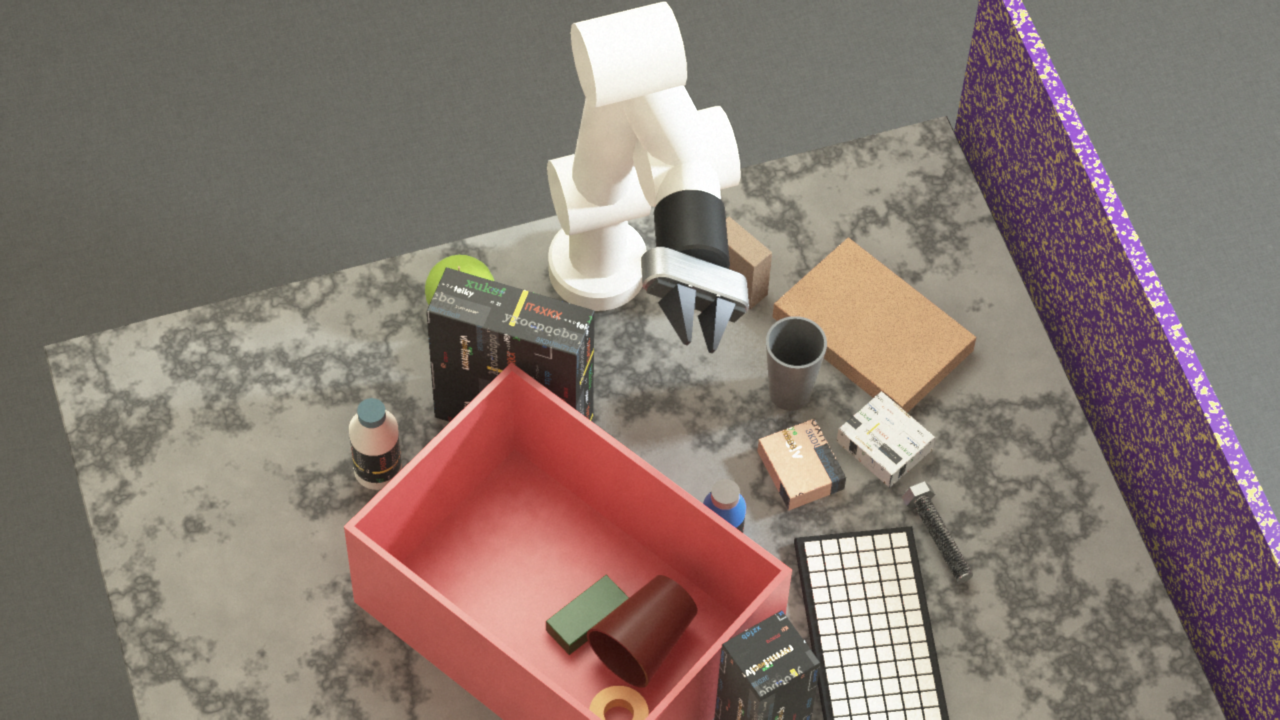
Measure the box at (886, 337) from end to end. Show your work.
True span ≈ 19.9 cm
Edges: (808, 274), (940, 380)
Span in pixels = √((940 − 808)² + (380 − 274)²) = 169 px
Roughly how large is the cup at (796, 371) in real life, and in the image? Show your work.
True span ≈ 10.9 cm
Edges: (796, 316), (796, 409)
Span in pixels = 409 − 316 = 93 px
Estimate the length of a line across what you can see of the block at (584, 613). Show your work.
True span ≈ 9.0 cm
Edges: (556, 640), (615, 584)
Span in pixels = √((615 − 556)² + (640 − 584)²) = 81 px
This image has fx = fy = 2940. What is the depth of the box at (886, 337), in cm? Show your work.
Depth = focal length × true span ÷ span in pixels = 2940 × 19.9 ÷ 169 = 346.2 cm
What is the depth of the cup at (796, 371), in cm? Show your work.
Depth = focal length × true span ÷ span in pixels = 2940 × 10.9 ÷ 93 = 344.6 cm
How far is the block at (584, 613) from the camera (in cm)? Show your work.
Depth = focal length × true span ÷ span in pixels = 2940 × 9.0 ÷ 81 = 326.7 cm
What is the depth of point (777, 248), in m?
3.41
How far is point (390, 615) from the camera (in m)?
3.11
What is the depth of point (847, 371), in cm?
330.8
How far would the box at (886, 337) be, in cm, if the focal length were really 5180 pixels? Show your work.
Depth = focal length × true span ÷ span in pixels = 5180 × 19.9 ÷ 169 = 610.0 cm
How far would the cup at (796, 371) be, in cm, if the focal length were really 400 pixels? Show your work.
Depth = focal length × true span ÷ span in pixels = 400 × 10.9 ÷ 93 = 46.9 cm
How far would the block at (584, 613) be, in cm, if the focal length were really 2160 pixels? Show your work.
Depth = focal length × true span ÷ span in pixels = 2160 × 9.0 ÷ 81 = 240.0 cm
